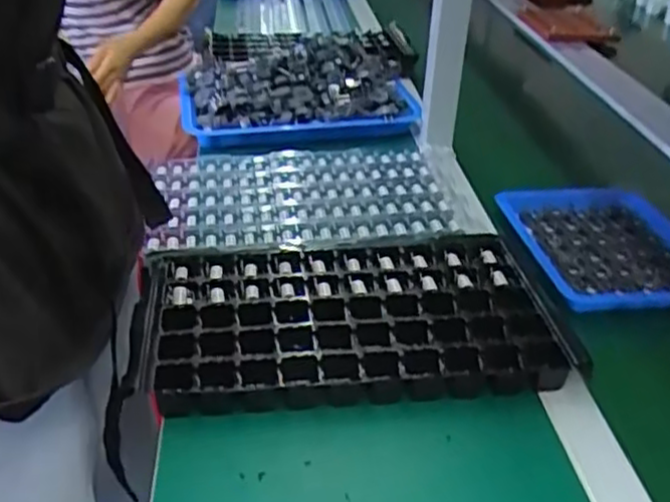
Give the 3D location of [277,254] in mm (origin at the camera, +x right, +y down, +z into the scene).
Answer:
(-54, 3, 689)

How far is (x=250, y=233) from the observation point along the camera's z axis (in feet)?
2.460

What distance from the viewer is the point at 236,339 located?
59.9cm

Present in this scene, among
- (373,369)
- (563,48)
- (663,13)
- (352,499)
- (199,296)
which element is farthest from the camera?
(663,13)

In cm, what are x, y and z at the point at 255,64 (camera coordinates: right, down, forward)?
(-11.5, -27.1, 105.6)

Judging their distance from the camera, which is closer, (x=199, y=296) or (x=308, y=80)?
(x=199, y=296)

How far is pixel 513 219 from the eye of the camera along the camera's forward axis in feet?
2.645

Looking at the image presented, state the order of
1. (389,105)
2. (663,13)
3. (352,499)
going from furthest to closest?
(663,13)
(389,105)
(352,499)

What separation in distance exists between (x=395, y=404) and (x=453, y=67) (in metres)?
0.518

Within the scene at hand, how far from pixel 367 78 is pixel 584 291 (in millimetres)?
456

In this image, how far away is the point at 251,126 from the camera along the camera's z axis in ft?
3.061

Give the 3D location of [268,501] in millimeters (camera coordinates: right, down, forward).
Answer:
(-45, 171, 496)

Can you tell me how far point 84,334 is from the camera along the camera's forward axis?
0.521 m

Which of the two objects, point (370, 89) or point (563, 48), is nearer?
point (370, 89)

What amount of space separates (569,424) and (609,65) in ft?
3.546

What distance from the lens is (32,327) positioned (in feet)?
1.512

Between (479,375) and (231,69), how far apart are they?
0.615m

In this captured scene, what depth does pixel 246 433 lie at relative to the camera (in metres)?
0.543

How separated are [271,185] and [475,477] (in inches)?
17.32

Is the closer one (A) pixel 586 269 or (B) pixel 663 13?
(A) pixel 586 269

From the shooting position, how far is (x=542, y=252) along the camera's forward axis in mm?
758

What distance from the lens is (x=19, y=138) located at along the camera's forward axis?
434 millimetres

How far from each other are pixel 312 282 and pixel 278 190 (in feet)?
0.669
